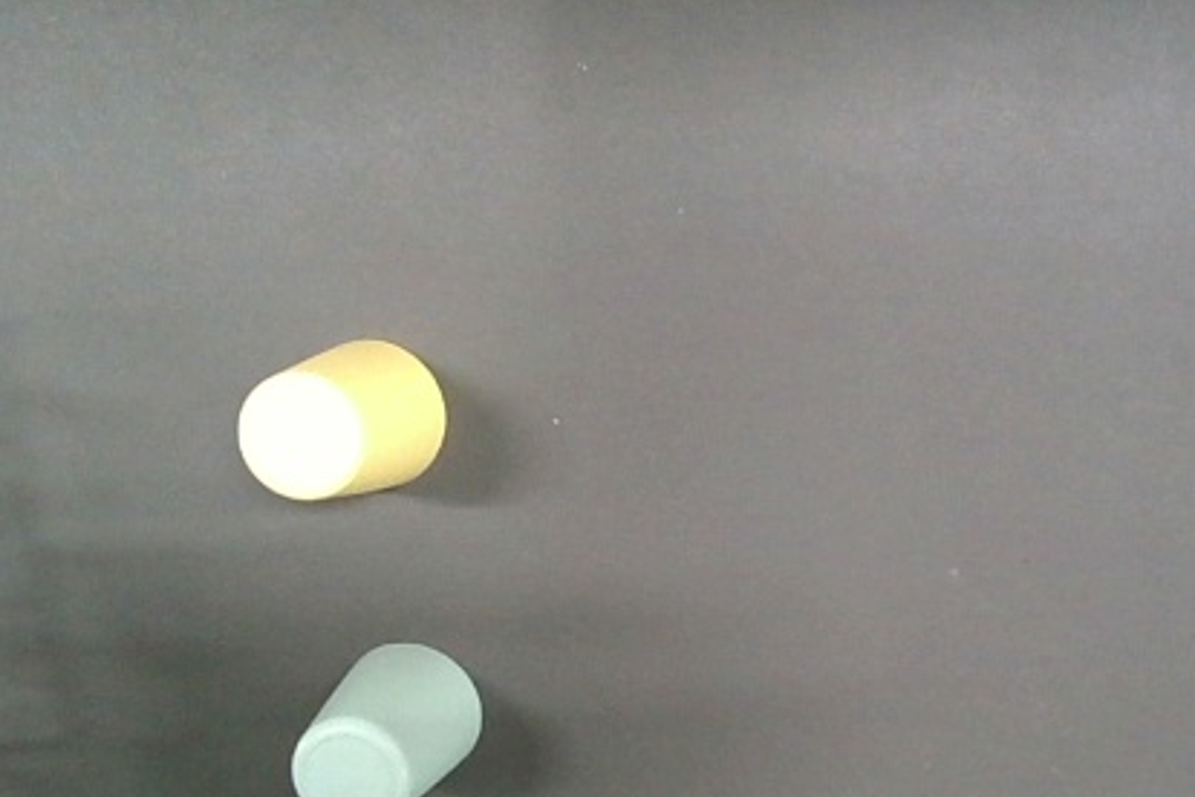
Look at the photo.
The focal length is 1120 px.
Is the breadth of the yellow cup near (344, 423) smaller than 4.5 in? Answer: yep
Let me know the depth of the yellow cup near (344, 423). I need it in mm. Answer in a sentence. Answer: The distance between the lens and the yellow cup near (344, 423) is 487 mm.
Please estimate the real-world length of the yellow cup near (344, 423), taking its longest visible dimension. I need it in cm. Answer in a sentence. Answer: The span of the yellow cup near (344, 423) along its longest direction is 10 cm.
